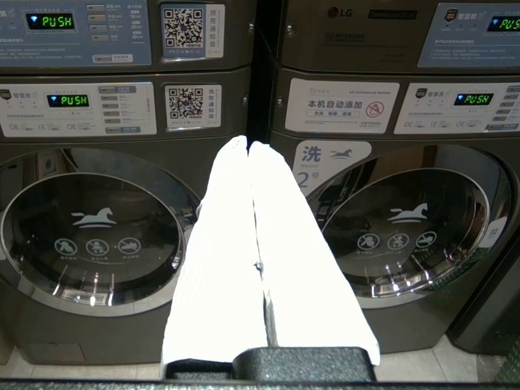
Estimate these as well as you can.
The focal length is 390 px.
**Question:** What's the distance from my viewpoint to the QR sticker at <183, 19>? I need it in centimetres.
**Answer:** About 61.4 centimetres

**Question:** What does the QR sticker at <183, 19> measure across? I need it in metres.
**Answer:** About 0.062 metres

